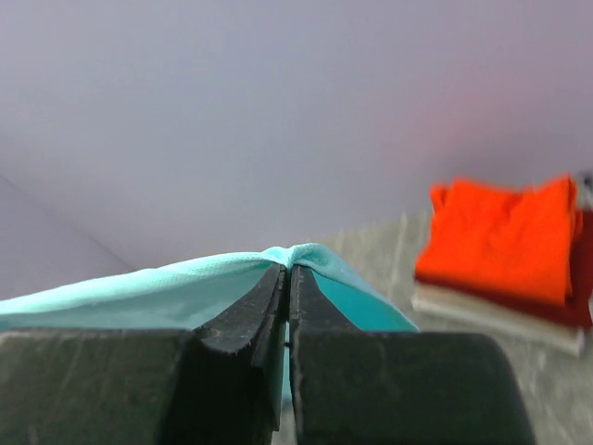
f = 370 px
Along the viewing direction, how far away is pixel (236, 63)?
A: 111.6 centimeters
B: 207.8 centimeters
C: 59.9 centimeters

C

Along the viewing direction, how far away is pixel (561, 57)?
A: 13.4 centimeters
B: 54.3 centimeters
C: 27.0 centimeters
D: 6.6 centimeters

B

Along the viewing direction, how far away is pixel (351, 236)?
A: 86.3 centimeters
B: 187.7 centimeters

A

Along the viewing direction, how far away is pixel (460, 159)?
A: 192.9 centimeters
B: 116.2 centimeters
C: 69.9 centimeters
D: 42.1 centimeters

C

